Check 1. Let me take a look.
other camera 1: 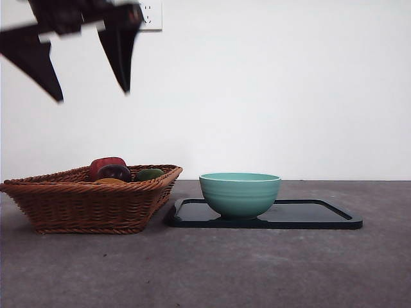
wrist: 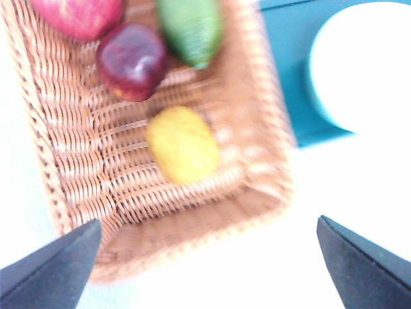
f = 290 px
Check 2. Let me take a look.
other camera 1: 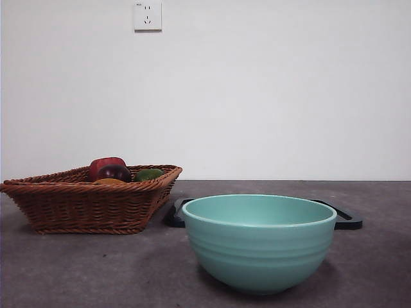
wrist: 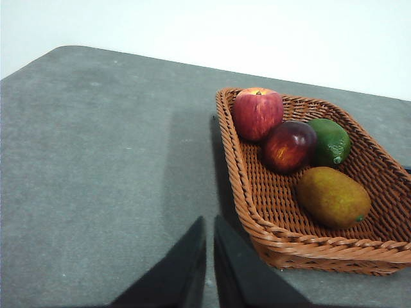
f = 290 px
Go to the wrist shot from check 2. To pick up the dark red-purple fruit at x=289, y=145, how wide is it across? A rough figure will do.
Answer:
around 68 mm
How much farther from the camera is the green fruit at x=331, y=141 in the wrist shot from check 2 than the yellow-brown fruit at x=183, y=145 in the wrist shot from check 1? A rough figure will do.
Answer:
116 mm
